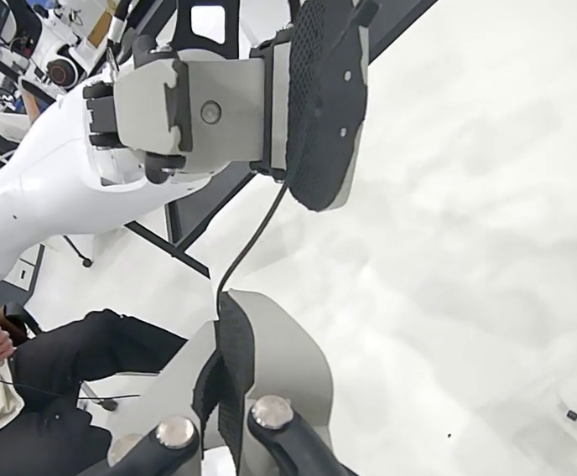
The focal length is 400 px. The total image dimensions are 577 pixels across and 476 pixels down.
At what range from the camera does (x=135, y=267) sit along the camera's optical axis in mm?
2010

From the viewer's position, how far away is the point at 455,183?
0.32 m

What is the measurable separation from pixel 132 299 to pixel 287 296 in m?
1.71

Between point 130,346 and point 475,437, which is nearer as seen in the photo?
point 475,437

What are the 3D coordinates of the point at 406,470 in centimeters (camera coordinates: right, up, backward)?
(6.9, -13.8, -23.0)

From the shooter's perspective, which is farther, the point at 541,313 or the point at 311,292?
the point at 311,292

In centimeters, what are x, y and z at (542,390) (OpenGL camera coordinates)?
(13.1, -8.0, -21.6)

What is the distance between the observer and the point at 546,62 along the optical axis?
1.071 ft

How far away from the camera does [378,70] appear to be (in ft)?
1.46

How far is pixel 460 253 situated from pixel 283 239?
0.17m

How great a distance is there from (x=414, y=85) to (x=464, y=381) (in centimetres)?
27.3

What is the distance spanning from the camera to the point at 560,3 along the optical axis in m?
0.35

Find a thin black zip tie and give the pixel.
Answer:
[253,243]

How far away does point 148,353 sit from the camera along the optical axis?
0.83 m

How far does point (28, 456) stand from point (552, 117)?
0.97 m

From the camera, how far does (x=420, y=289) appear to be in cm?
29.0

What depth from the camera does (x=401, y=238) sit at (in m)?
0.32
